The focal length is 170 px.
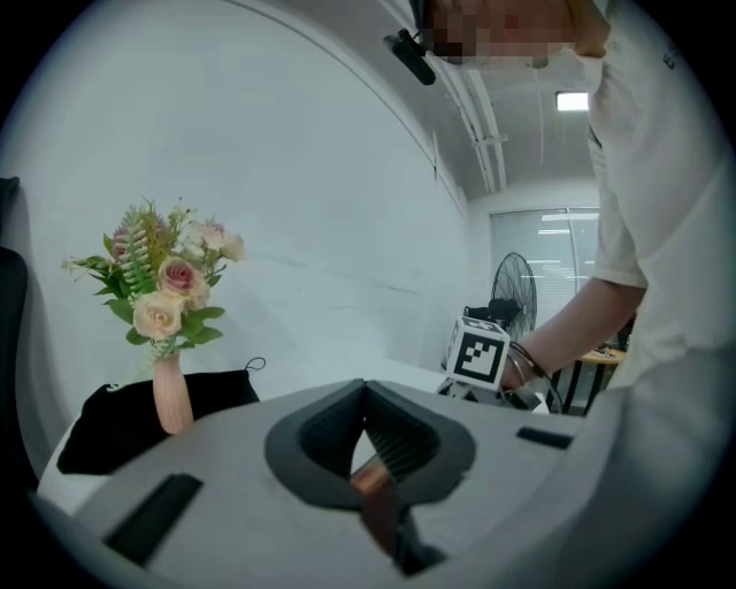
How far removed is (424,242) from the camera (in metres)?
1.011

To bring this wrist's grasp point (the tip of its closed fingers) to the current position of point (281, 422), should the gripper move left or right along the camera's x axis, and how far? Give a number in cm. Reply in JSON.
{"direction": "left", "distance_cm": 4.2}

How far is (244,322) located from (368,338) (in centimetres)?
43.4

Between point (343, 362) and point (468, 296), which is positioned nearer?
point (343, 362)

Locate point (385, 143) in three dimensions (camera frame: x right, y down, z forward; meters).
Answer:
(0.091, -0.756, 0.700)

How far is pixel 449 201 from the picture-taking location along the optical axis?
1451 mm

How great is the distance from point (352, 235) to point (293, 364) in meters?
0.441

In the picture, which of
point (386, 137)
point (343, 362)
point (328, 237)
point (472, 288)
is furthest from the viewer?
point (472, 288)

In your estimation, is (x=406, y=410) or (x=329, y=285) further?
(x=329, y=285)

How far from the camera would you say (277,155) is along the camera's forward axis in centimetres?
35.7

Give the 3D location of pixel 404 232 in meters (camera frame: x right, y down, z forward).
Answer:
(0.182, -0.307, 0.824)

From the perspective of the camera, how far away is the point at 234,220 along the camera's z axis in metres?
0.309

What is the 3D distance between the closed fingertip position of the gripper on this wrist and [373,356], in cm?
60.0

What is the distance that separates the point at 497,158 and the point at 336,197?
8.375 ft

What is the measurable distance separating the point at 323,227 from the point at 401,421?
512mm

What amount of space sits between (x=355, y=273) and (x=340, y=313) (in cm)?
14.8

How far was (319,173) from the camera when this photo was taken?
45.6cm

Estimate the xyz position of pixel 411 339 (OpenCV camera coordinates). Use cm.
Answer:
(23.7, 24.7, 91.3)

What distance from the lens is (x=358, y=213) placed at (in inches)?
23.11

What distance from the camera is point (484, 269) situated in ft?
7.050

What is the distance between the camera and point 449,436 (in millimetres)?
49

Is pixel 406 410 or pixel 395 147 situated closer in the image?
pixel 406 410

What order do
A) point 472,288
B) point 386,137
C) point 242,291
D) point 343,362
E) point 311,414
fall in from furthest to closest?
point 472,288
point 386,137
point 343,362
point 242,291
point 311,414

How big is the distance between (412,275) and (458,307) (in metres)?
1.114

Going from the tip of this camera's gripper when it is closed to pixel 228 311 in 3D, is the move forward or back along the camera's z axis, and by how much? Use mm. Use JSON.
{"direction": "forward", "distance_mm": 205}

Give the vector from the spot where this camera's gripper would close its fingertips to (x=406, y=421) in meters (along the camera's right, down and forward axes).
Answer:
(0.009, 0.003, -0.043)

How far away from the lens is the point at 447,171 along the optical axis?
148.2 cm
